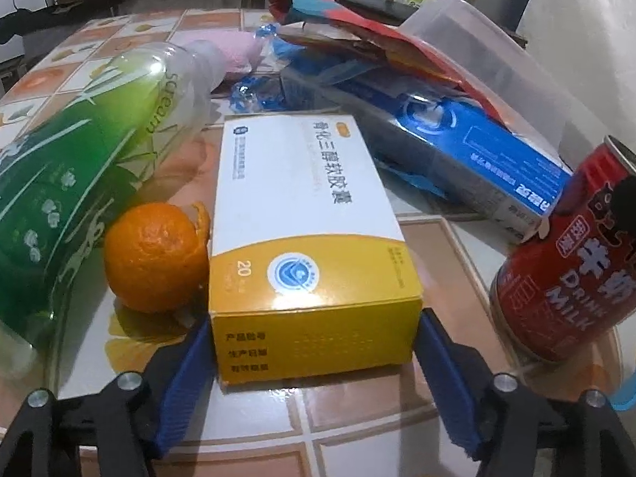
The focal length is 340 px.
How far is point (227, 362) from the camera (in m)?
0.105
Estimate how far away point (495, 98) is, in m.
0.193
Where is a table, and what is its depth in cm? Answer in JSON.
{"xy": [356, 433], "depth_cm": 10.5}
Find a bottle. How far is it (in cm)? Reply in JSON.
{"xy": [38, 203], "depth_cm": 8.5}
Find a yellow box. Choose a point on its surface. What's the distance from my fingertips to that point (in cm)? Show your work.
Where the fingertips would meet: pixel (312, 320), depth ≈ 13.1 cm
Yellow box: pixel (307, 247), depth ≈ 11.8 cm
Ahead = object depth − fingertip depth = 11.8 − 13.1 = -1.3 cm
Right of the fingertips ≈ -0.2 cm
Down from the fingertips ≈ -3.0 cm
Straight-line distance = √(ahead² + right² + down²) = √((-1.3)² + (-0.2)² + (-3.0)²) = 3.3 cm
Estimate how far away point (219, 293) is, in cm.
10.4
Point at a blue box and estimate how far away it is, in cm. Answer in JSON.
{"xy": [466, 148], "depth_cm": 17.2}
